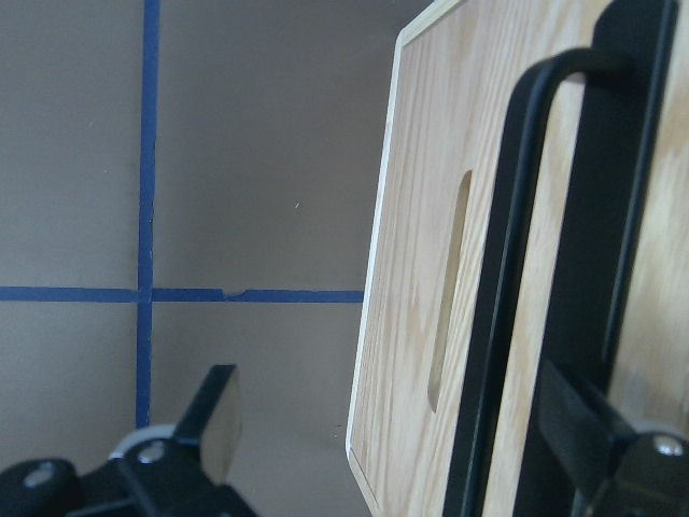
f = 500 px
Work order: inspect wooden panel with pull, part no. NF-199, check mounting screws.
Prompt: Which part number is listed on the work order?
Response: NF-199

Prompt: How far is the handle at column 505, row 312 located from the notch at column 451, row 292?
Response: 10.9 cm

Prompt: how far away is the spot at pixel column 483, row 319 from the camera in this shot
Response: 14.5 cm

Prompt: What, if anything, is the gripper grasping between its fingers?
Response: The gripper is open and is not grasping anything.

Prompt: i need the depth for the handle at column 505, row 312
Response: 14.0 cm

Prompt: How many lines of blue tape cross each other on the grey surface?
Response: Two lines of blue tape cross each other.

Prompt: Say which is more distant from the camera: the notch at column 451, row 292 or the spot at pixel column 313, row 220.
Response: The spot at pixel column 313, row 220

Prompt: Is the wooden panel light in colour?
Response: Yes, it is light.

